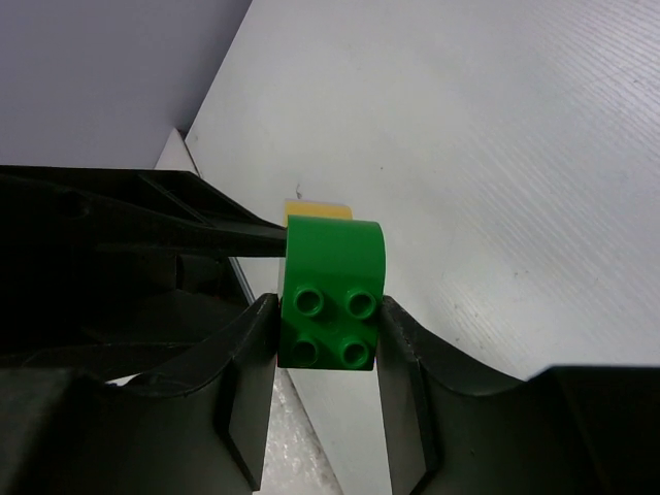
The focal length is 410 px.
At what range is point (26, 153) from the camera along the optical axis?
61.6 cm

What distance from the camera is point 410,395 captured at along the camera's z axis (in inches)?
2.92

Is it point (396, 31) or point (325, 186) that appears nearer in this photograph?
point (396, 31)

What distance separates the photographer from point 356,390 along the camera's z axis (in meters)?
0.383

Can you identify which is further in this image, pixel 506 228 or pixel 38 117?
pixel 38 117

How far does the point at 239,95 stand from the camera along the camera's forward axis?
55.9cm

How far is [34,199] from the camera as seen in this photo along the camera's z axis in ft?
0.403

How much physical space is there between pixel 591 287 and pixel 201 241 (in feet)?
0.791

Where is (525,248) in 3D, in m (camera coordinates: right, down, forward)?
(0.140, 0.001, 0.284)

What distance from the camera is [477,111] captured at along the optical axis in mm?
315

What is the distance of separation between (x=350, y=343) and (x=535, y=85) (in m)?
0.256

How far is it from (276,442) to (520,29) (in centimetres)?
46.0

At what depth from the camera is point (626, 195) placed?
0.245 meters

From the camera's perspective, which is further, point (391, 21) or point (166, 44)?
point (166, 44)

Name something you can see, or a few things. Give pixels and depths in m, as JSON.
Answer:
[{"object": "dark green rounded brick", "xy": [332, 284], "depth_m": 0.131}]

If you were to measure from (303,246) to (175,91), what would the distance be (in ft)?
2.032

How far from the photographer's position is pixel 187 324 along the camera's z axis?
0.155m

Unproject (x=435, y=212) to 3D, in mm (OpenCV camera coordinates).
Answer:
(90, -27, 336)
